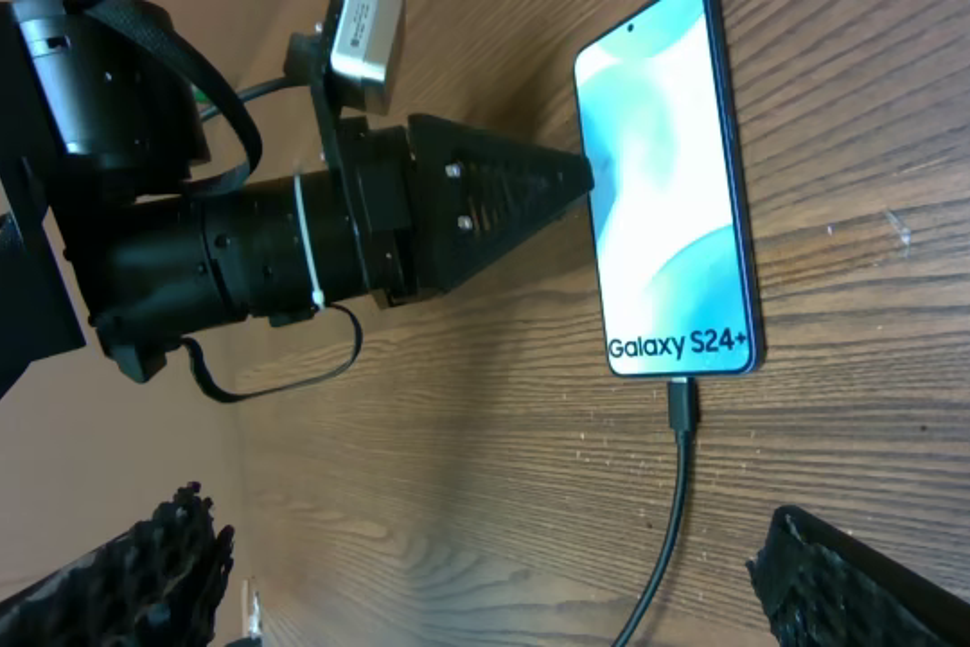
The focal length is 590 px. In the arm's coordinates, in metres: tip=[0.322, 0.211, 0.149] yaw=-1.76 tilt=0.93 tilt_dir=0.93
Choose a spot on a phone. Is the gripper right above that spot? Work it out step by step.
Phone: pixel (654, 78)
Where the gripper would land: (868, 404)
Offset right in the picture ≈ -0.084 m
Offset up in the picture ≈ 0.127 m
Picture right, in the arm's axes = (cos(yaw), sin(yaw)) = (cos(-1.76), sin(-1.76)) = (-0.188, -0.982)
Picture up, in the arm's axes = (-sin(yaw), cos(yaw)) = (0.982, -0.188)
Move = offset right · picture right + offset up · picture up = -0.084 · (-0.188, -0.982) + 0.127 · (0.982, -0.188) = (0.141, 0.059) m
New position = tip + move = (0.322, 0.211) + (0.141, 0.059) = (0.463, 0.270) m
Length of the move = √(0.141² + 0.059²) = 0.153 m
Lined up (within 0.02 m)? 0.153 ≥ 0.02, so no
